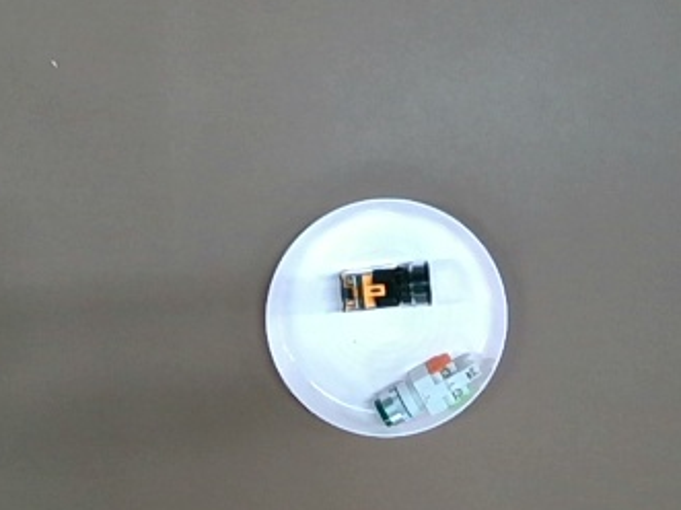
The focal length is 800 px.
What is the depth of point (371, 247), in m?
0.618
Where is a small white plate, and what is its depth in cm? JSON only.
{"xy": [334, 356], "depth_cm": 62.5}
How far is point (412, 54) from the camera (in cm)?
60.7
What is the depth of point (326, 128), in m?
0.613
